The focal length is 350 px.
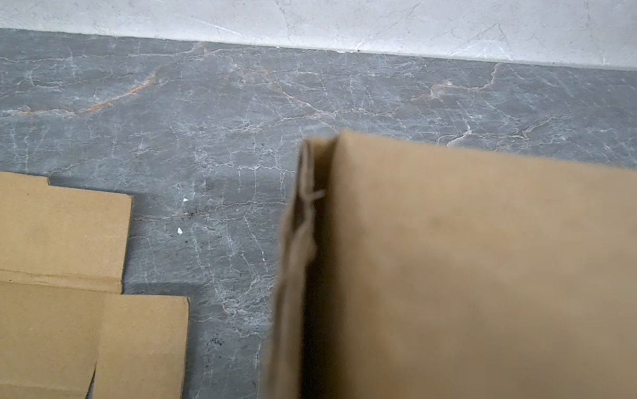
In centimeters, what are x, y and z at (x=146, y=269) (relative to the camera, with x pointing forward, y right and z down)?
(19.8, -10.4, 3.9)

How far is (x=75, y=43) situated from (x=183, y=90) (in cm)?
13.0

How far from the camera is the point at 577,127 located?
0.34 m

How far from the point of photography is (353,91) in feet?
1.10

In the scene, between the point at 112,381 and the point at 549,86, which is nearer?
the point at 112,381

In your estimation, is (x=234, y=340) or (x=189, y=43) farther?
(x=189, y=43)

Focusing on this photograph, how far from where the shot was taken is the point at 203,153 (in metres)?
0.26

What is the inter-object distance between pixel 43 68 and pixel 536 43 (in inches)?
19.77

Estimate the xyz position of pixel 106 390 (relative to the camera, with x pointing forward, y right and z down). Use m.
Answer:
(0.152, -0.101, 0.085)

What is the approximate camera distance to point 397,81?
0.35m

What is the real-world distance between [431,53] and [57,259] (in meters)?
0.40

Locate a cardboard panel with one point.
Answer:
(544, 337)

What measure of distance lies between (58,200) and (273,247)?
129 millimetres

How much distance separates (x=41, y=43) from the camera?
0.32m

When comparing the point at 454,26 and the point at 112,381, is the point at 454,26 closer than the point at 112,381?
No

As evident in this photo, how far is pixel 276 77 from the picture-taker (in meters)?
0.33

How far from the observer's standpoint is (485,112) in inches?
13.38

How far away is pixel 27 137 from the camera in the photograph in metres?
0.25
